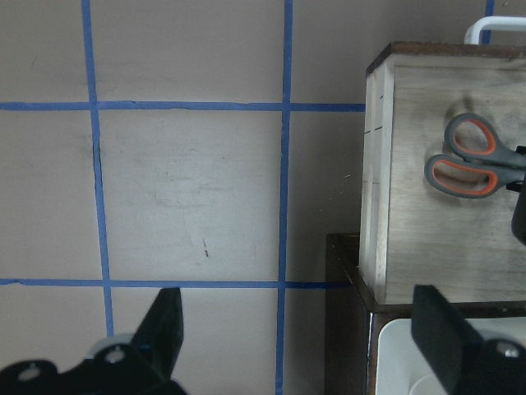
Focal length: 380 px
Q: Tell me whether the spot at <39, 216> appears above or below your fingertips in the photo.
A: Above.
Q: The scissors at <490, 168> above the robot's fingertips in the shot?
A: Yes.
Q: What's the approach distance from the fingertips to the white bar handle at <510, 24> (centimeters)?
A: About 21.5cm.
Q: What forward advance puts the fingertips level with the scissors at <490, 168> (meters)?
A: About 0.224m.
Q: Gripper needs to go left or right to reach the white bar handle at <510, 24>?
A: Right.
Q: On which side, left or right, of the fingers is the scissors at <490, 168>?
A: Right.
